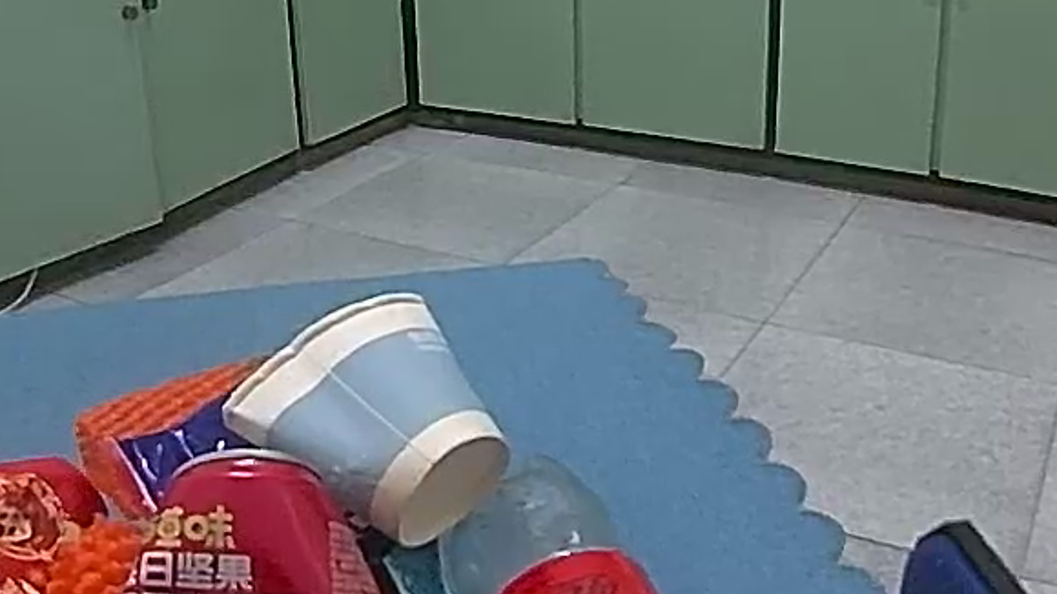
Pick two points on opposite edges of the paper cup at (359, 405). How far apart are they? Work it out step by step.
Real size ≈ 9.1 cm
Opposite edges: (299, 332), (459, 524)
Size in pixels = √((459 − 299)² + (524 − 332)²) = 250 px
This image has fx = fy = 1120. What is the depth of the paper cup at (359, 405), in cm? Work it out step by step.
Depth = focal length × real size / size in pixels = 1120 × 9.1 / 250 = 40.8 cm
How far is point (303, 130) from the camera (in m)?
2.498
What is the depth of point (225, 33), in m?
2.240
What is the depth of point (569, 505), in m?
0.396
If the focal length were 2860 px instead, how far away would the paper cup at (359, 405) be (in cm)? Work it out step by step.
Depth = focal length × real size / size in pixels = 2860 × 9.1 / 250 = 104.1 cm
